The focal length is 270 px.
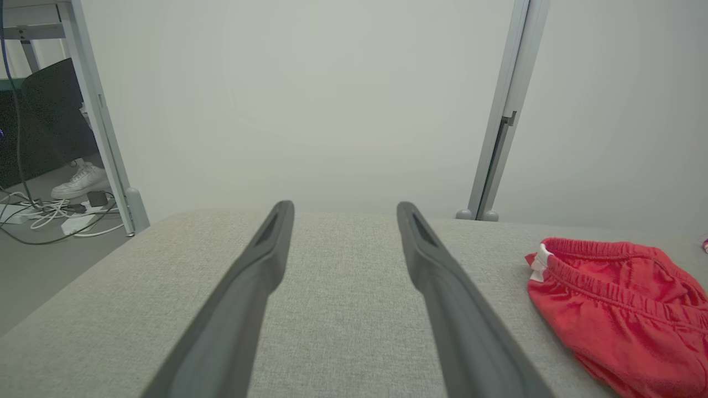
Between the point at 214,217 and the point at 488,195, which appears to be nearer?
the point at 214,217

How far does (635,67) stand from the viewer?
1.807ft

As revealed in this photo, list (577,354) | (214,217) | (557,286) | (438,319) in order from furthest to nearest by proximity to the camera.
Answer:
1. (214,217)
2. (557,286)
3. (577,354)
4. (438,319)

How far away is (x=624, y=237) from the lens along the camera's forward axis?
16.08 inches

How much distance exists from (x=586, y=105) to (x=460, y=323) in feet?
2.53

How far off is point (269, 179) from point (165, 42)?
40.4cm

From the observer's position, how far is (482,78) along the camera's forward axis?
59.3cm

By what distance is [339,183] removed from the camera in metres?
0.73

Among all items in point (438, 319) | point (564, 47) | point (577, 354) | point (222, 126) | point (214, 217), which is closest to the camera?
point (438, 319)

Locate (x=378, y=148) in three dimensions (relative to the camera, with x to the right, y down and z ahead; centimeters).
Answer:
(6.2, -11.2, 68.0)

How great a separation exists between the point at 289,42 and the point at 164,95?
35.5cm

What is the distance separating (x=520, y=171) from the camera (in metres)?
0.67

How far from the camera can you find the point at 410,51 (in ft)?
1.92

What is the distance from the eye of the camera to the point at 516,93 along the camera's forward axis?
0.60 metres

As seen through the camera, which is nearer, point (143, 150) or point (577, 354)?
point (577, 354)

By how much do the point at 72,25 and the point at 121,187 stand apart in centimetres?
46.1

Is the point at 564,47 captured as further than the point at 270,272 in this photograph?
Yes

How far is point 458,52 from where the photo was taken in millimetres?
576

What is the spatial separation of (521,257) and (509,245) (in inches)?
1.12

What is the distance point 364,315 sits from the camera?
25.4 cm

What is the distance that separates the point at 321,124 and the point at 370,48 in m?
0.20

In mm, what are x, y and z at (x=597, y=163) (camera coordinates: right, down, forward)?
(597, -76, 644)

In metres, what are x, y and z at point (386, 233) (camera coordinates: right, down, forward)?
(0.048, 0.058, 0.392)
